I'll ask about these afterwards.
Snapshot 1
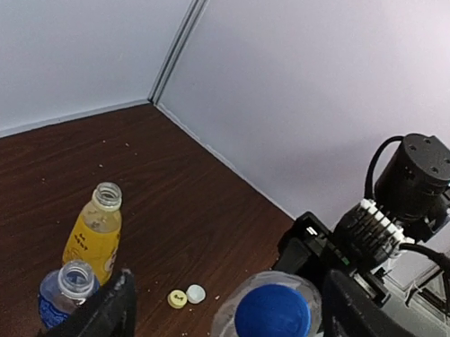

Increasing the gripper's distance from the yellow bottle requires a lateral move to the right.
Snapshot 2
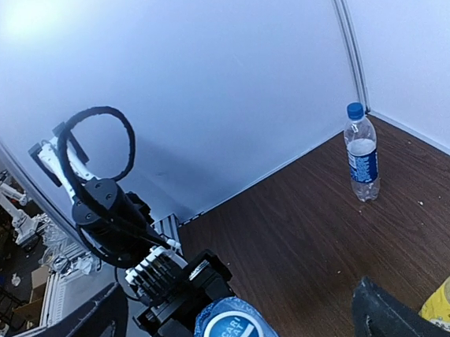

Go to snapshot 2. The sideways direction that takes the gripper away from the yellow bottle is left.
